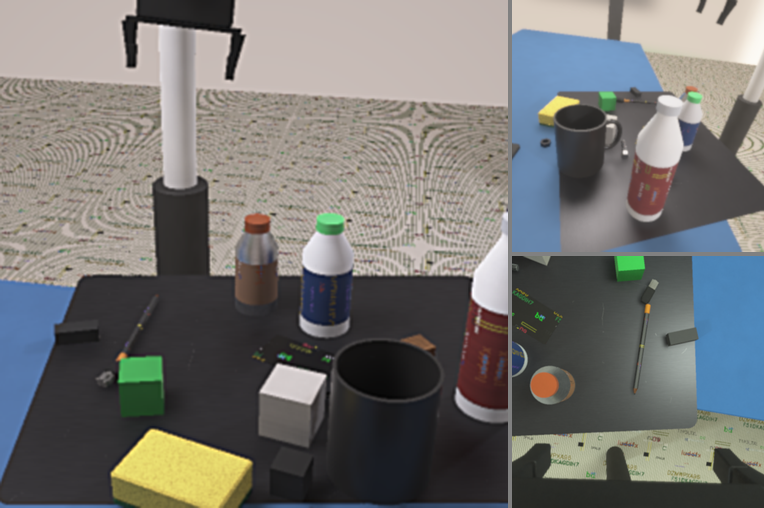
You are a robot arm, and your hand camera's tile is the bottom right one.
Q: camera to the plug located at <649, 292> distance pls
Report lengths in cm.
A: 42.2 cm
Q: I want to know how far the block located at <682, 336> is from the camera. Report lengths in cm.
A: 42.4 cm
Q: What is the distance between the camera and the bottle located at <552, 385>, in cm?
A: 30.2 cm
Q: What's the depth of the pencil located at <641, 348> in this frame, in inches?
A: 16.7 in
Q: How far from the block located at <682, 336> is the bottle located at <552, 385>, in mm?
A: 224 mm
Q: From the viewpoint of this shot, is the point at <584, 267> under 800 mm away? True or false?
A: true
